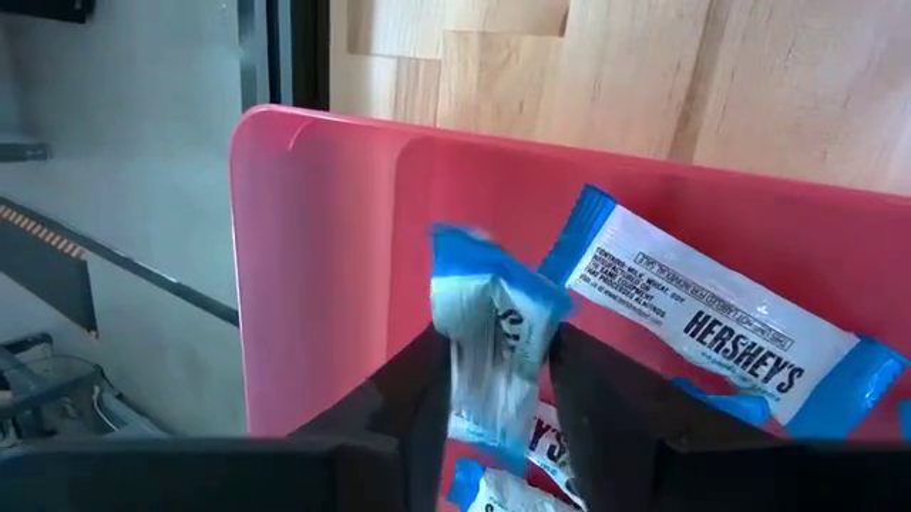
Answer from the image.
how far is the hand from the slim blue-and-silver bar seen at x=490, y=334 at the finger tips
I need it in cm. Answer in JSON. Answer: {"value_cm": 1.5}
